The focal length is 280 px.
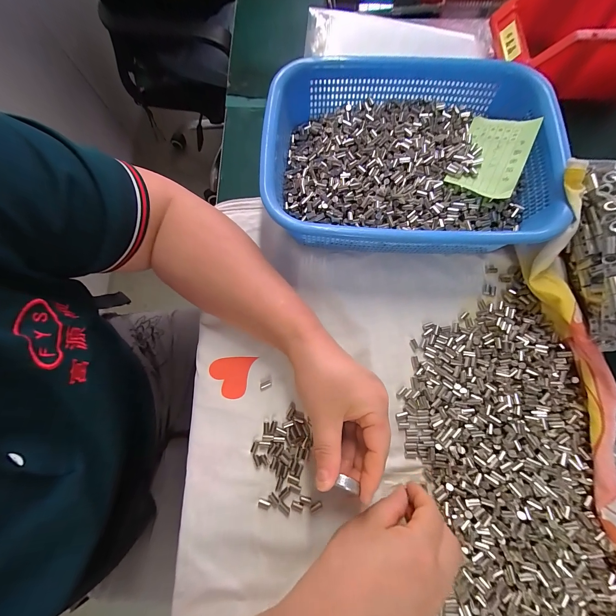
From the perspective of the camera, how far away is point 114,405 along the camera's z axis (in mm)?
260

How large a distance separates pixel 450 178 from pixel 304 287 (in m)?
0.191

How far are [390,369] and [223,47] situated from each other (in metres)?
0.782

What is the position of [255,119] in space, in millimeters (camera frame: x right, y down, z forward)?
(-70, -254, 374)

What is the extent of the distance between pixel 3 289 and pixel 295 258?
0.763 feet

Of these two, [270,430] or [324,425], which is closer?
[324,425]

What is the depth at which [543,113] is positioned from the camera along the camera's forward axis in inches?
10.83

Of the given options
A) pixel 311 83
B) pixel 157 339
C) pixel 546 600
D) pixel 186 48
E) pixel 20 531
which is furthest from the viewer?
pixel 186 48

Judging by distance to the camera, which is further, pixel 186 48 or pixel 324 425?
pixel 186 48

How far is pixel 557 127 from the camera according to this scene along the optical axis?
0.268 meters

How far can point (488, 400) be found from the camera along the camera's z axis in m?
0.261

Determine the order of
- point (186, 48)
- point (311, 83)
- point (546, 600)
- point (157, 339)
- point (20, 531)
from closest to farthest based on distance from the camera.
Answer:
point (20, 531) < point (546, 600) < point (311, 83) < point (157, 339) < point (186, 48)

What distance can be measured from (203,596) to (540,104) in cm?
55.1

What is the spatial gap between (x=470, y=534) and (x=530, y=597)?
0.058 m

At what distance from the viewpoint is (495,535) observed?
235 mm

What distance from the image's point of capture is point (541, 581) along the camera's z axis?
0.225 meters

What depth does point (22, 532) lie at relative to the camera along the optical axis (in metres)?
0.165

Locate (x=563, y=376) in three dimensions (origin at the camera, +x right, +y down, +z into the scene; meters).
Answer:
(0.240, 0.065, 0.262)

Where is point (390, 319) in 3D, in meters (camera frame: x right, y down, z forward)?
(0.088, 0.012, 0.296)

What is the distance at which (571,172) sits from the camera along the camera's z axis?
23.9 centimetres

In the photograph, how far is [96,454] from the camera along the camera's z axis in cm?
23.6

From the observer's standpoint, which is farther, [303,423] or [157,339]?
[157,339]

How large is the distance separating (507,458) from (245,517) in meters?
0.237
